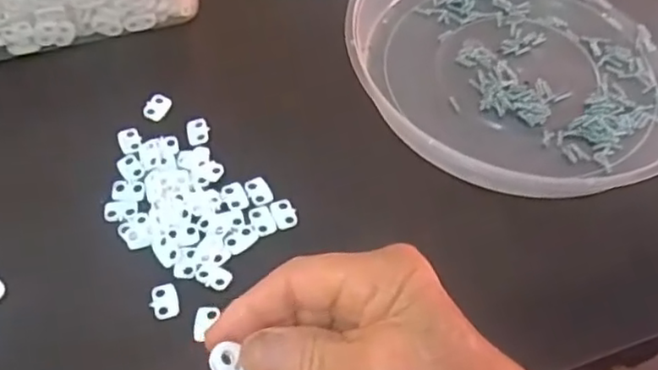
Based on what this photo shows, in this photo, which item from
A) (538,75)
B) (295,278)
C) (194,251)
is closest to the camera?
(295,278)

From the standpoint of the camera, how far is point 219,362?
249mm

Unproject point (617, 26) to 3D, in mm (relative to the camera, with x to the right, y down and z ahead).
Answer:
(209, -115, 472)

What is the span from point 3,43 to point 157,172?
0.147 metres

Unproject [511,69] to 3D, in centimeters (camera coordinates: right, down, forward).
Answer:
(12.5, -7.9, 44.5)

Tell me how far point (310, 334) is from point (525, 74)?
274 millimetres

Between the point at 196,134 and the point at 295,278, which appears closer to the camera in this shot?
the point at 295,278

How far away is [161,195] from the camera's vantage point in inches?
14.75

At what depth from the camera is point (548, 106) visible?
0.427 meters

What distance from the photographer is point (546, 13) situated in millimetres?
481

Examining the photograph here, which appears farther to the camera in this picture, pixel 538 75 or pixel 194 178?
pixel 538 75

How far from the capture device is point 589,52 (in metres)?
0.460

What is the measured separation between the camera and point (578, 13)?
48.1 centimetres

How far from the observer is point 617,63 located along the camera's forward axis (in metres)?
0.450

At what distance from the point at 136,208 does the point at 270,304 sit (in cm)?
14.9

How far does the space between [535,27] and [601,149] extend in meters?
0.114

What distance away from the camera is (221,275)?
0.350m

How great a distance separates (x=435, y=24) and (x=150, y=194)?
0.780 feet

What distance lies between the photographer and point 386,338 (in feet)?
0.747

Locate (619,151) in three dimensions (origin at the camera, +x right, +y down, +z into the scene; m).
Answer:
(0.180, -0.020, 0.404)

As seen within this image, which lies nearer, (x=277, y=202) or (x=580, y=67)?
(x=277, y=202)

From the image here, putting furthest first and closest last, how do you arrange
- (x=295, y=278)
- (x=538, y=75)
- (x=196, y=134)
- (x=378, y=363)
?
(x=538, y=75), (x=196, y=134), (x=295, y=278), (x=378, y=363)

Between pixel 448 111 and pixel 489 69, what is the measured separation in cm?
4.9
